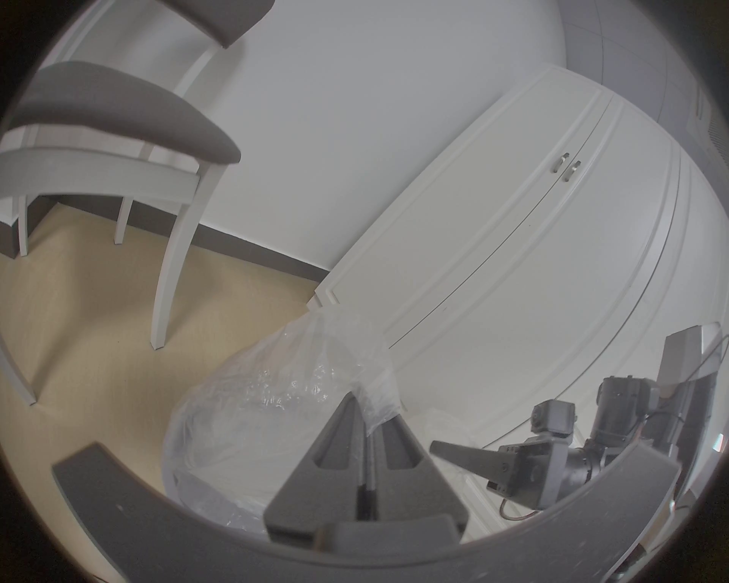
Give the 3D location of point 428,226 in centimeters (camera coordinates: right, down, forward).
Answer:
(21.2, -21.3, 60.5)

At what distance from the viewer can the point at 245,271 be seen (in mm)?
715

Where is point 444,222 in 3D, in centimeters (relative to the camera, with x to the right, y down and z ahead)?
(25.5, -21.7, 57.6)

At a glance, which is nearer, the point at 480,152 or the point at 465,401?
the point at 465,401

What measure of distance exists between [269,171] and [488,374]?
2.989ft

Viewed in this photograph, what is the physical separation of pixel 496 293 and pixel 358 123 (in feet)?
2.397

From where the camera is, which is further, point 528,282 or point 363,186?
point 363,186

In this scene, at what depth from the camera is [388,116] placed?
60.0 centimetres

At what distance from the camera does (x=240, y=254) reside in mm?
724

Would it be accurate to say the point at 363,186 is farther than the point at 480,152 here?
Yes

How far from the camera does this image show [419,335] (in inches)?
22.09

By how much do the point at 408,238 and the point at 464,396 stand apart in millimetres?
513

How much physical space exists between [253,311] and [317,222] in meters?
0.466

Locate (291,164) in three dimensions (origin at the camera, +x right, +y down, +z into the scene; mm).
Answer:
(-254, -443, 586)

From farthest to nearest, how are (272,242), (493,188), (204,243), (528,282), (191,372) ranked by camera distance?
(272,242) > (204,243) > (493,188) > (528,282) > (191,372)

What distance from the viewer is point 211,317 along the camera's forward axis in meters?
0.470

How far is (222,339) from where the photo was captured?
452 mm

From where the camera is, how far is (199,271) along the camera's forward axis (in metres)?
0.533

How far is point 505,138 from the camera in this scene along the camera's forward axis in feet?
1.585

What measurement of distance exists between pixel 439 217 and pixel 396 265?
0.694 ft

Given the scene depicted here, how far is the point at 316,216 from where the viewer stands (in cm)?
80.8

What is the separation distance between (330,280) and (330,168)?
447 mm

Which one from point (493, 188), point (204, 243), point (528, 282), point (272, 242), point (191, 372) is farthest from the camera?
point (272, 242)
